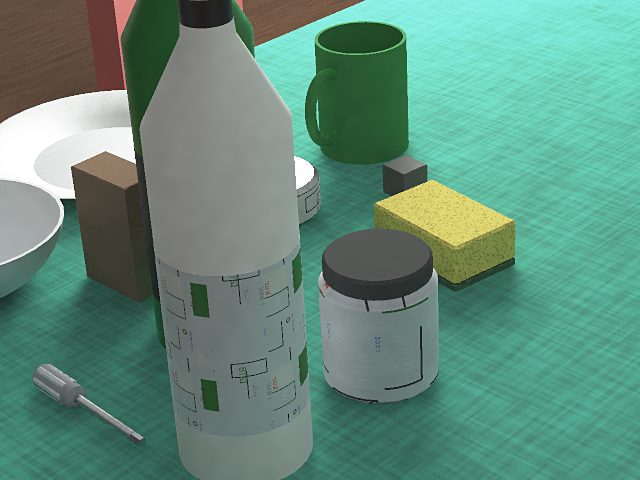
1. Estimate the jar at column 379, row 316's real width, not how big it looks in the image. Answer in cm. Digits only.
8
2. Next: overall length of the jar at column 379, row 316. Answer in cm. Digits only.
12
3. Give the depth of the mug at column 359, row 93 relative to the camera. Answer in cm. Digits only.
126
4. Which is further off, the sponge at column 452, row 232 or the jar at column 379, row 316?
sponge
